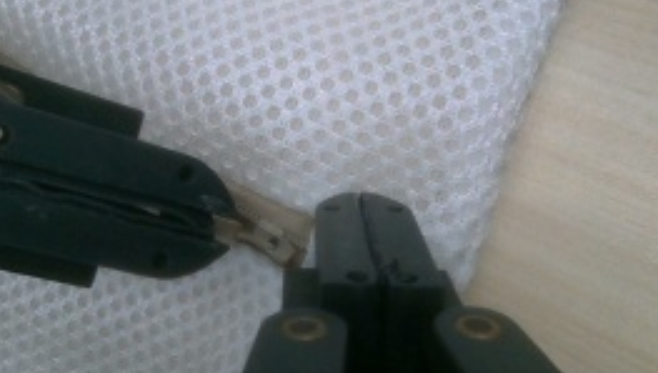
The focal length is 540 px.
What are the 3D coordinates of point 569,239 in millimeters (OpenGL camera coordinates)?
(45, -10, -104)

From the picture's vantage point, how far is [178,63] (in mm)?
113

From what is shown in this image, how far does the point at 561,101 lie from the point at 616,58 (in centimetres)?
1.2

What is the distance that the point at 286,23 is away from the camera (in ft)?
0.363

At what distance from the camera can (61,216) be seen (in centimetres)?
8.4

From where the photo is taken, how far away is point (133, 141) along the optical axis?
0.088 m

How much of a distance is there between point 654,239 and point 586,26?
0.042m

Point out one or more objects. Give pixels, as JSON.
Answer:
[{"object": "mesh bag", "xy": [281, 26]}]

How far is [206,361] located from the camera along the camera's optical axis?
0.357 feet

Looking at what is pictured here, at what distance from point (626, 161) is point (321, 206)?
0.058m

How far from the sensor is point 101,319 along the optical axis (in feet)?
0.372

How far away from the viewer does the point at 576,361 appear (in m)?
0.102

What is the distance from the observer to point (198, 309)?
110 mm

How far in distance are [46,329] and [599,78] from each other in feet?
0.409

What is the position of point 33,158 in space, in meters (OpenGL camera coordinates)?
(-0.046, 0.004, -0.082)
